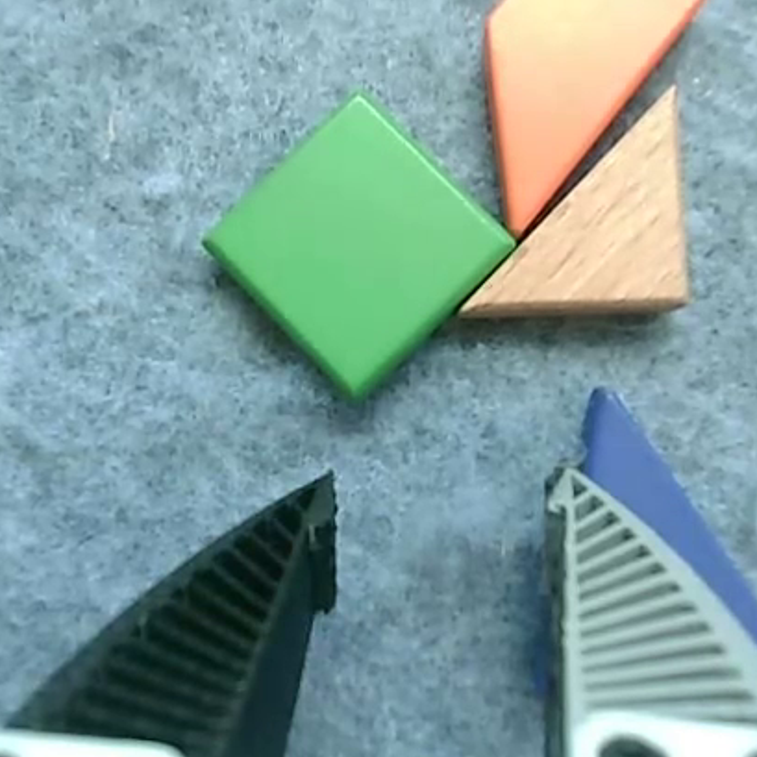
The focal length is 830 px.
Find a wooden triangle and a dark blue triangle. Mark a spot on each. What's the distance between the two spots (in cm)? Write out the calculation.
Wooden triangle: pixel (606, 239), depth ~ 12.7 cm
Dark blue triangle: pixel (691, 528), depth ~ 12.3 cm
Offset across the image ~ 4.4 cm
Depth offset = 12.7 - 12.3 = 0.4 cm
Distance = sqrt(offset across the image**2 + depth offset**2) = sqrt(4.4**2 + 0.4**2) = 4.4 cm
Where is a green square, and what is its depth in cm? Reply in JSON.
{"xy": [359, 243], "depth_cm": 12.8}
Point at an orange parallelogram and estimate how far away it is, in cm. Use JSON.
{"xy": [591, 36], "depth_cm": 12.9}
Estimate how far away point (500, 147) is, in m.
0.13
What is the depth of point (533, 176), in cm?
12.9
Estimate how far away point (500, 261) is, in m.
0.13
